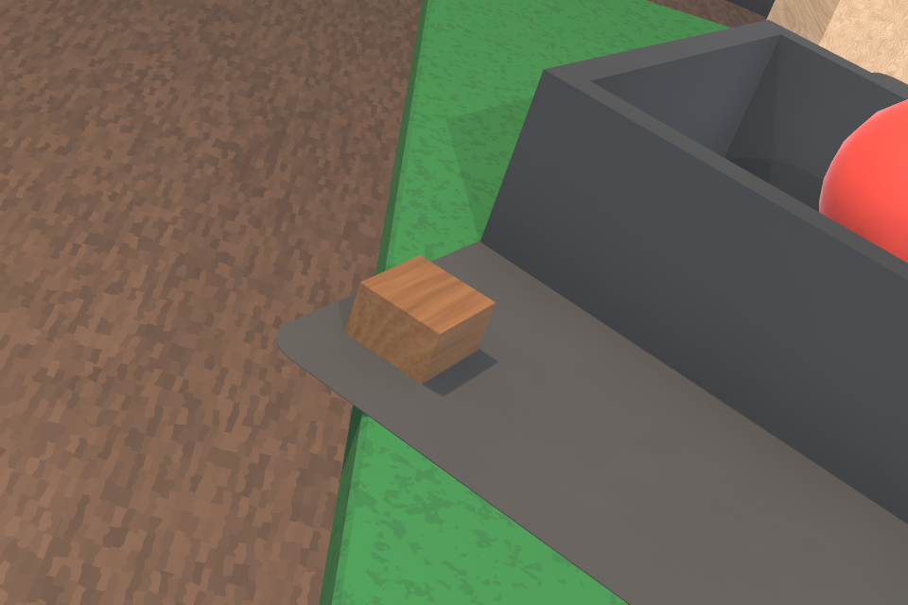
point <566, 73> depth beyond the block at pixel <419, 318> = 7 cm
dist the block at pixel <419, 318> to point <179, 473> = 93 cm
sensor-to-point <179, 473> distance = 132 cm
